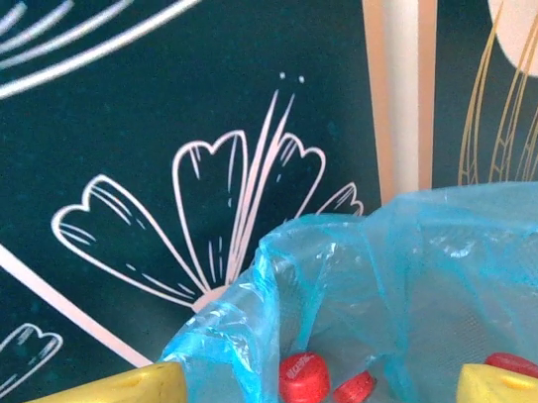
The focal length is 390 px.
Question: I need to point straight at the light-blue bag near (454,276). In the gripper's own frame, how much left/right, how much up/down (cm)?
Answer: right: 7.2 centimetres, then down: 3.8 centimetres

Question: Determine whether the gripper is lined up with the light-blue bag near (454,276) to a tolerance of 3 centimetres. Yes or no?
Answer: no

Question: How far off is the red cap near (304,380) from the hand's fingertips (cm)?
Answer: approx. 12.5 centimetres

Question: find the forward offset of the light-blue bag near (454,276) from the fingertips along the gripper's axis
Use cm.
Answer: approx. 10.9 centimetres

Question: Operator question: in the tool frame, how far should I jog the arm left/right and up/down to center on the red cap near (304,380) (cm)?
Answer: left: 0.8 centimetres, then down: 9.0 centimetres

